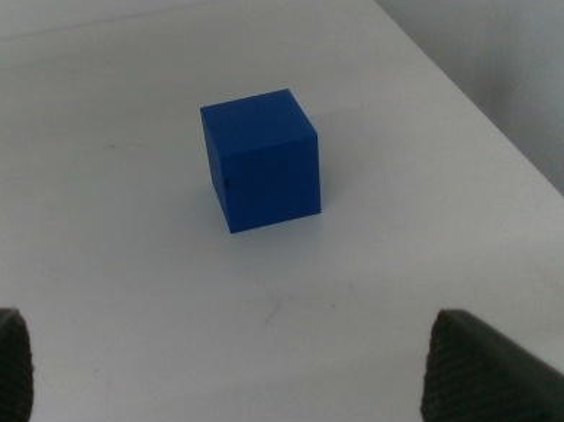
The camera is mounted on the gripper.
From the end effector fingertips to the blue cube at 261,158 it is 0.211 metres.
